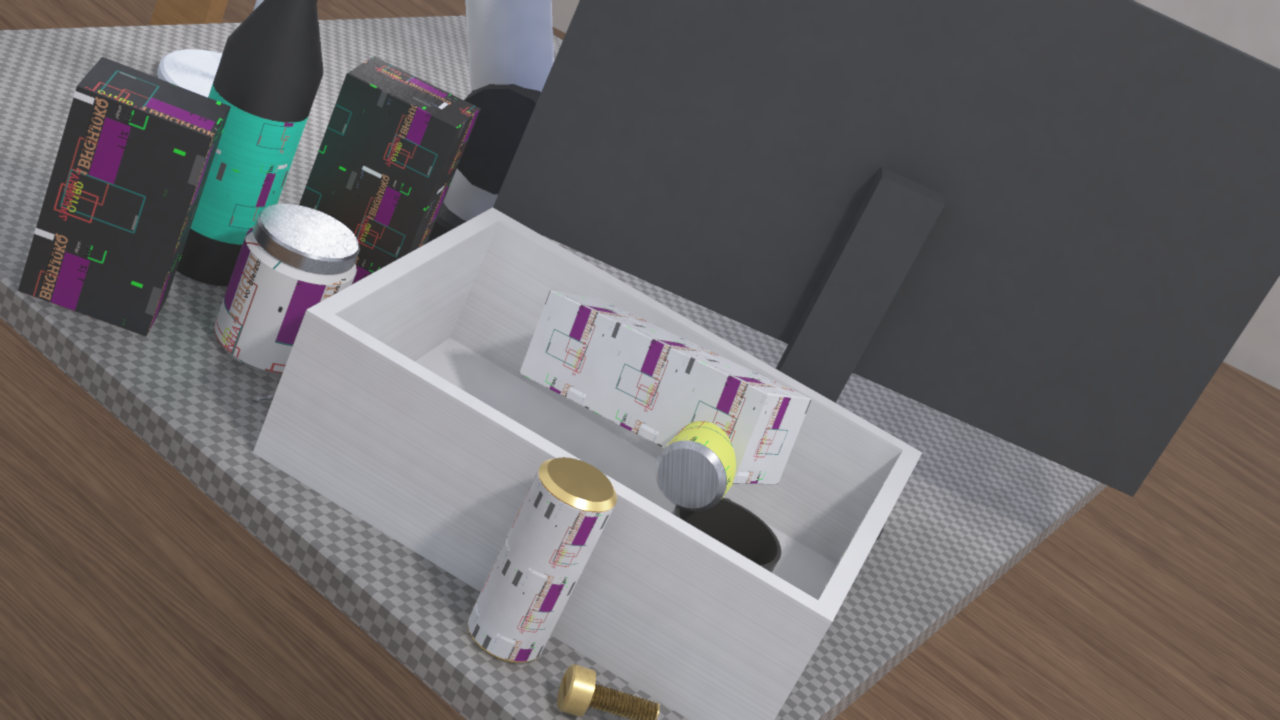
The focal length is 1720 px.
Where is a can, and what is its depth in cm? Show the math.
Pixel: (541, 559)
Edge pixels: (492, 656), (588, 464)
Apparent size = √((588 - 492)² + (656 - 464)²) = 215 px
Physical size ≈ 14.1 cm
Depth = focal length × physical size / apparent size = 1720 × 14.1 / 215 = 112.8 cm
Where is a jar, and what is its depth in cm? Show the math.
Pixel: (282, 282)
Edge pixels: (258, 370), (316, 210)
Apparent size = √((316 - 258)² + (370 - 210)²) = 170 px
Physical size ≈ 12.8 cm
Depth = focal length × physical size / apparent size = 1720 × 12.8 / 170 = 129.5 cm
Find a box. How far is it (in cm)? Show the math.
Pixel: (122, 195)
Edge pixels: (81, 313), (159, 79)
Apparent size = √((159 - 81)² + (313 - 79)²) = 247 px
Physical size ≈ 18.0 cm
Depth = focal length × physical size / apparent size = 1720 × 18.0 / 247 = 125.3 cm
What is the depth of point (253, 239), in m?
1.256
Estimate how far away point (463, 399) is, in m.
1.124
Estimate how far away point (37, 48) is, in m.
1.596
